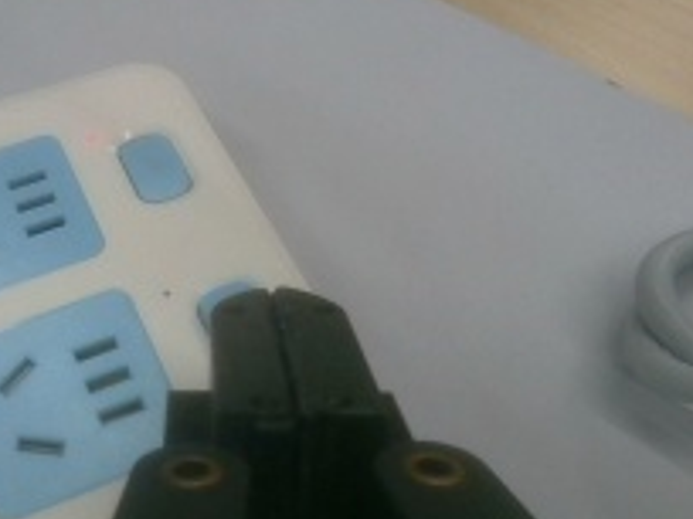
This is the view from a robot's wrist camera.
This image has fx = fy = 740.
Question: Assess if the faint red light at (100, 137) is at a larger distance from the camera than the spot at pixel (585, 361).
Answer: No.

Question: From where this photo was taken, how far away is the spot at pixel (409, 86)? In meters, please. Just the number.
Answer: 0.218

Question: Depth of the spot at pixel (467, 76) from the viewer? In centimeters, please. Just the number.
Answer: 22.4

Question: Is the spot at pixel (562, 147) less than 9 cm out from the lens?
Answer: No.

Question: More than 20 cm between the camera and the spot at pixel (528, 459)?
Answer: No.

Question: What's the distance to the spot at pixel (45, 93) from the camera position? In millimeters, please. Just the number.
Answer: 156

